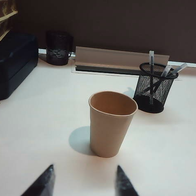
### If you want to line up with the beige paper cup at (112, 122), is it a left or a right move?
I'm going with right.

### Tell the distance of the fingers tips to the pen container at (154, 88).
About 0.357 m straight-line.

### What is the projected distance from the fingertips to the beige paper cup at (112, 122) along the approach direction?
Approximately 0.149 m.

